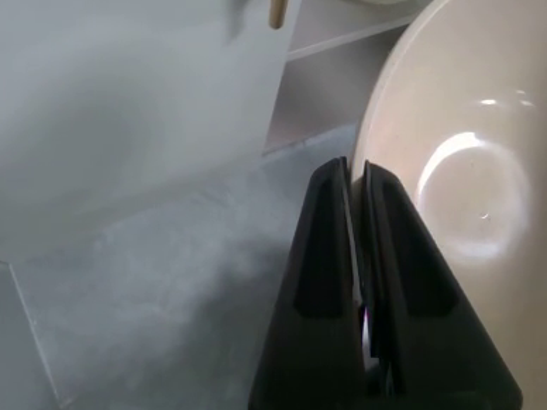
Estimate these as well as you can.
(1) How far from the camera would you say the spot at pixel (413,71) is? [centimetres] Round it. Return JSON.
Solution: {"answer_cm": 13}
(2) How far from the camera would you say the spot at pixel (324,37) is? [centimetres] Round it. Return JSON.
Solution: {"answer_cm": 52}
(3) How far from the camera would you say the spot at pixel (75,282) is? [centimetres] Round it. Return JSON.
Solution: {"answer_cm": 82}
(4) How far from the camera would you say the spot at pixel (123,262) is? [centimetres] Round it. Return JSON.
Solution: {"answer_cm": 84}
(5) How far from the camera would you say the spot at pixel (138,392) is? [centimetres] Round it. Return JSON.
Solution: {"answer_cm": 83}
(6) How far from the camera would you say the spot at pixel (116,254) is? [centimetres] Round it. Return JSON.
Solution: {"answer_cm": 84}
